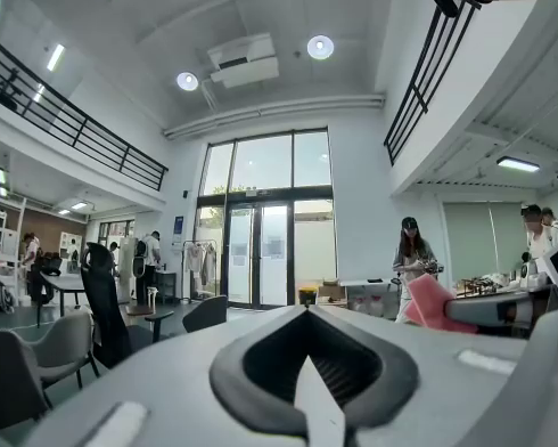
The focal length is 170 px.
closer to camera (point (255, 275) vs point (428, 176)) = Point (428, 176).
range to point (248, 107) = 3.58m.
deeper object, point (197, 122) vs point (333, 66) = Point (197, 122).
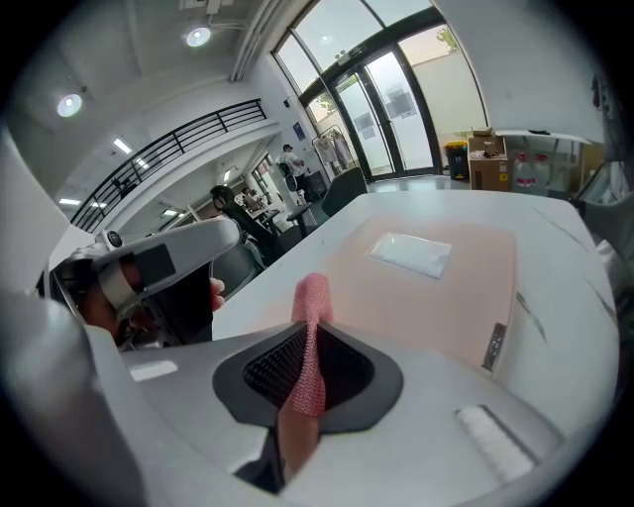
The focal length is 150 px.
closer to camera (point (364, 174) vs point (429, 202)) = Point (429, 202).
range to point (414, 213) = 0.31m.
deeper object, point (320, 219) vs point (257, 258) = Point (320, 219).
